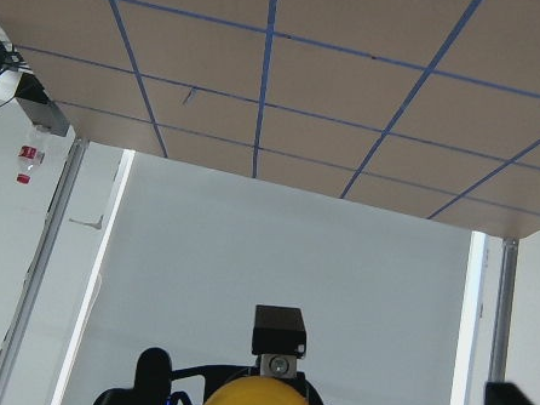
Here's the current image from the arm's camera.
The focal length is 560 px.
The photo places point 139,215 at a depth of 257 cm.
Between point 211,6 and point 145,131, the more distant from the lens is point 145,131.
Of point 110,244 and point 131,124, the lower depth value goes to point 131,124.
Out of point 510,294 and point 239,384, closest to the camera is point 239,384.
